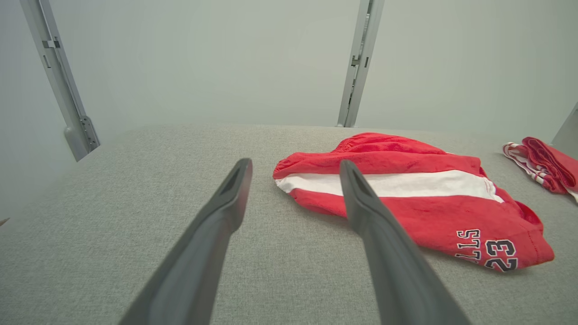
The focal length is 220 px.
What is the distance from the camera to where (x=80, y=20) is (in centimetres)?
65.0

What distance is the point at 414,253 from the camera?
6.2 cm

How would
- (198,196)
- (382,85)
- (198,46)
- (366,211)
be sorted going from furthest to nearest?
(382,85), (198,46), (198,196), (366,211)

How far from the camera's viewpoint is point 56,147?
0.64 metres

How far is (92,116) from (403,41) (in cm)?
116.3

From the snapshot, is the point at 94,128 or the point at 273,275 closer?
the point at 273,275

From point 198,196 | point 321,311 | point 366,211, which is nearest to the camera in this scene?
point 366,211

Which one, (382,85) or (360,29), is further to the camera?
(382,85)

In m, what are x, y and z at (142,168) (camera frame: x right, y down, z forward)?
(-0.222, 0.021, 0.330)

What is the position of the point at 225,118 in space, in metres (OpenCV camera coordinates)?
(-0.243, -0.143, 0.847)

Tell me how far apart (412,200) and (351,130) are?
0.28 metres

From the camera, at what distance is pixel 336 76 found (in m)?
0.80

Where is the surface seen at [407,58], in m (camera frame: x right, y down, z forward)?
(0.427, -0.347, 0.776)

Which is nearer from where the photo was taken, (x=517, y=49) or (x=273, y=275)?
(x=273, y=275)

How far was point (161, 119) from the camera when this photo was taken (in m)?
0.82

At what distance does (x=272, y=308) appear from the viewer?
187mm

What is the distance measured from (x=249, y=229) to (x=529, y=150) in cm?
54.8

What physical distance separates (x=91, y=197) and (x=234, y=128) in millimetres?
272

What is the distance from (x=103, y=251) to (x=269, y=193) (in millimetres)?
186

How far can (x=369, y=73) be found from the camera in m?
0.80

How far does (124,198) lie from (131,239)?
0.234ft

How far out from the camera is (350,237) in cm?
24.7

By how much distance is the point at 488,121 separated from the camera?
90.4 centimetres
